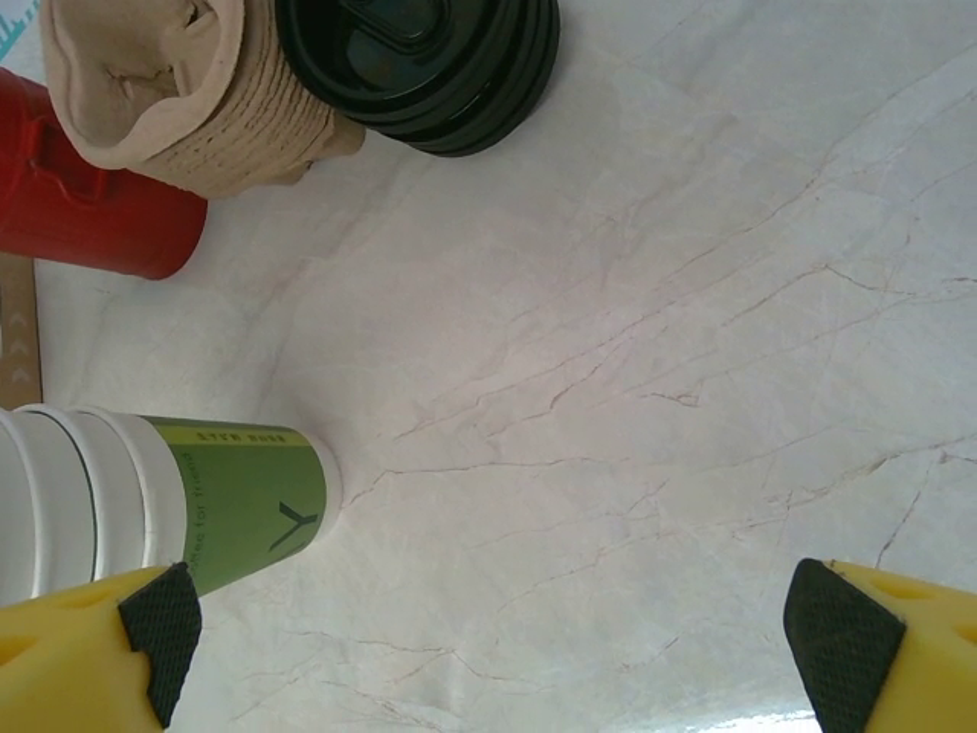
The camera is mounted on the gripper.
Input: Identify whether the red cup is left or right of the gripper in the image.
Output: left
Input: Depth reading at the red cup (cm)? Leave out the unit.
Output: 30.4
